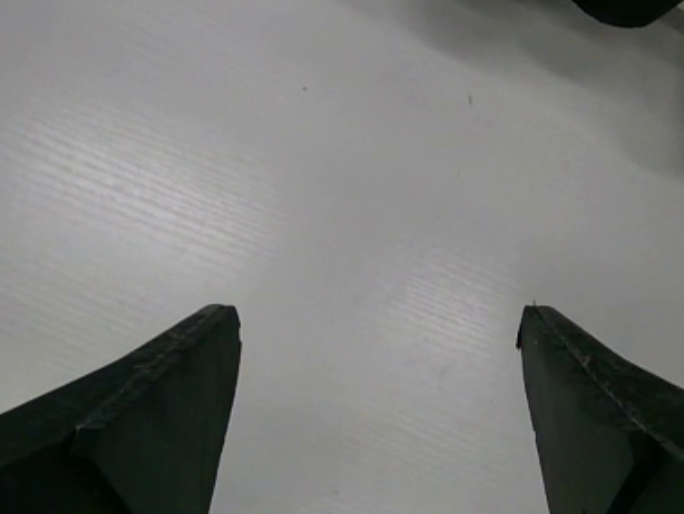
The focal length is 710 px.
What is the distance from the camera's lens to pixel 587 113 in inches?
16.03

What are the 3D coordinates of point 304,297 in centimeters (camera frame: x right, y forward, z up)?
(-1.9, 36.9, -2.1)

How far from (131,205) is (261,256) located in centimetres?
6.8

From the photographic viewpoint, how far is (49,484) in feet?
0.25

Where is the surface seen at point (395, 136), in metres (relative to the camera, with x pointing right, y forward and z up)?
(0.029, 0.384, 0.066)

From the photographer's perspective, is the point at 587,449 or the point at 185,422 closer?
the point at 587,449

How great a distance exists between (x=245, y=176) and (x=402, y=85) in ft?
0.33

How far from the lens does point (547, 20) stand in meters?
0.41

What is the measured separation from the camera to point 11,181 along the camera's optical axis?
34.6 cm

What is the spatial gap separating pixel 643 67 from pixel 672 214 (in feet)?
0.30

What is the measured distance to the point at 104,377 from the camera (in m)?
0.11

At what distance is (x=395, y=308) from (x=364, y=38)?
14.7cm

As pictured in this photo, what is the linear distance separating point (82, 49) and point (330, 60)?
12.3 centimetres

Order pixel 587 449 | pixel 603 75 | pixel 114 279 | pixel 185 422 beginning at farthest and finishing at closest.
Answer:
pixel 603 75
pixel 114 279
pixel 185 422
pixel 587 449

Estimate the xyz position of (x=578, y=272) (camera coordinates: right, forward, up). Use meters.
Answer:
(0.137, 0.399, -0.009)

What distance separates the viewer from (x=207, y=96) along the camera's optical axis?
1.202 feet

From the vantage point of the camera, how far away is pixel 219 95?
36.8 cm

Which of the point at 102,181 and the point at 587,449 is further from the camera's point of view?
the point at 102,181

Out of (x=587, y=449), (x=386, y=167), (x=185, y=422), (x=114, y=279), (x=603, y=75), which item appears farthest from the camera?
(x=603, y=75)

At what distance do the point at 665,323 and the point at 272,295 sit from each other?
0.763 feet

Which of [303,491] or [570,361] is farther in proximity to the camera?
[303,491]

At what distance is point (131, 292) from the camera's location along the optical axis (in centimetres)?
35.3

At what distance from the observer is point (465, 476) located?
0.38m
